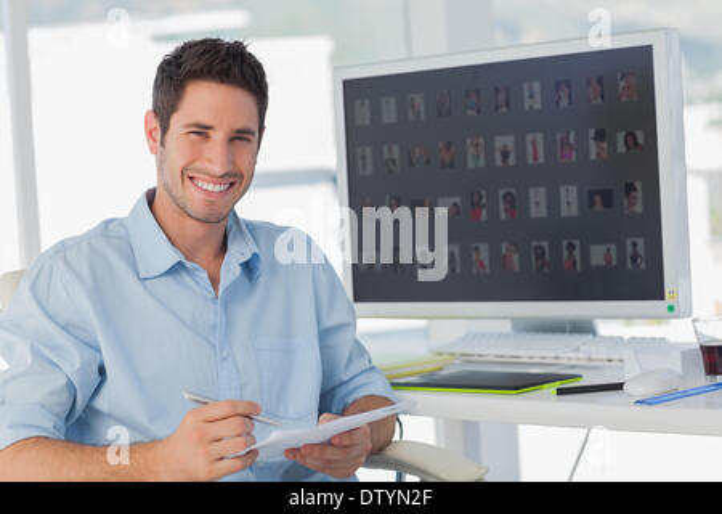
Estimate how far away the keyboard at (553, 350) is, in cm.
227.4
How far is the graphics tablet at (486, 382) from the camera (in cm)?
213.1
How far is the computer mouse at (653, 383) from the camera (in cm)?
201.9
